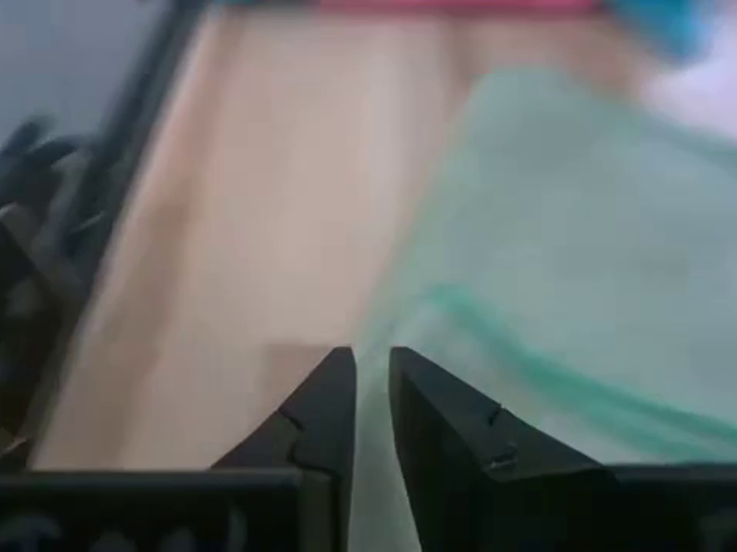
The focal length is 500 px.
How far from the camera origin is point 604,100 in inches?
10.60

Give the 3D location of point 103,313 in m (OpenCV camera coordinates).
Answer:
(-0.082, 0.012, 0.146)

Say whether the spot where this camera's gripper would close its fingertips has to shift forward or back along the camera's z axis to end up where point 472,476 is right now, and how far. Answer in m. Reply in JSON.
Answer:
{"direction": "back", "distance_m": 0.046}

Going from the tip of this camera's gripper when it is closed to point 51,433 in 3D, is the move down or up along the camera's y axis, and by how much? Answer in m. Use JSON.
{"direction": "down", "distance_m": 0.022}

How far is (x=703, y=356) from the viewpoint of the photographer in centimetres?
18.1

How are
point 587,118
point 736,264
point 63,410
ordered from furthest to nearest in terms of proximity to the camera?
point 587,118, point 736,264, point 63,410

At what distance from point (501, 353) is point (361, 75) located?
15.6 centimetres

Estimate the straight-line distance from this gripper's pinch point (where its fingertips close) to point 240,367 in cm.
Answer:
5.3

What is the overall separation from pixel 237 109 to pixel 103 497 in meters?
0.206

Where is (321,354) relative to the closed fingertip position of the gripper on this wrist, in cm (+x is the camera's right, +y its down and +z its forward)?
(-1.5, 0.5, 4.3)

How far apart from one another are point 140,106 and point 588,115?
0.214 m

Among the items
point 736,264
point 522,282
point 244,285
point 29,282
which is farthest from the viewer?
point 736,264

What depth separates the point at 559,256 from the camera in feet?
0.642

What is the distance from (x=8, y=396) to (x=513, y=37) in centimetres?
30.1

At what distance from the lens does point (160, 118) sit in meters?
0.203

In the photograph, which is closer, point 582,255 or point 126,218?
point 126,218

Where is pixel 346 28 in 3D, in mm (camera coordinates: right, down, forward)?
(-13, -135, 272)

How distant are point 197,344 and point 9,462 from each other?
0.181 ft

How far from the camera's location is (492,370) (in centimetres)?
16.0

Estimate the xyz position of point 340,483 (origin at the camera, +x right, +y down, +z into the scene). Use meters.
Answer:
(-0.004, 0.026, 0.062)

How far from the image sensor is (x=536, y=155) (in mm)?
232

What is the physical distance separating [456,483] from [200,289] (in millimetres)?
114

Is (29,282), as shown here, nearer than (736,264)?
Yes

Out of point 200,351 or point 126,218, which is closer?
point 200,351

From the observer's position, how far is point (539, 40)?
0.298 metres

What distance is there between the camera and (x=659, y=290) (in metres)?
0.195

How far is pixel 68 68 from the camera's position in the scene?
8.48 inches
